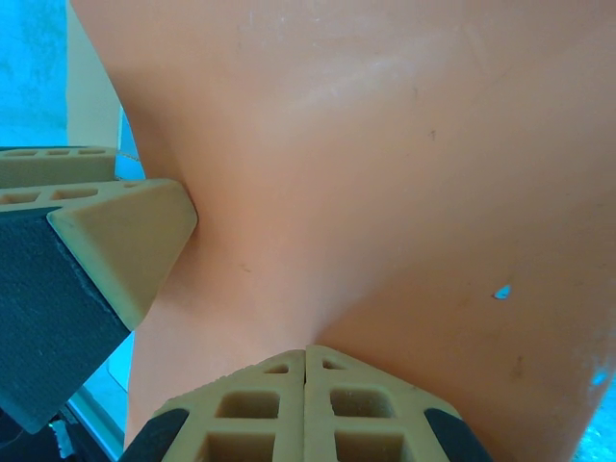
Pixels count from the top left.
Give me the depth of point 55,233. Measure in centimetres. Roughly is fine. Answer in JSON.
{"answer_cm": 8}
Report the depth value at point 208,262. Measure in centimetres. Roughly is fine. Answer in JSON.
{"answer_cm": 11}
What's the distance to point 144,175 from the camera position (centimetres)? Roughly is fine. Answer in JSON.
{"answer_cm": 13}
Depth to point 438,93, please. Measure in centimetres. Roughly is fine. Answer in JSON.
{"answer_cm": 7}
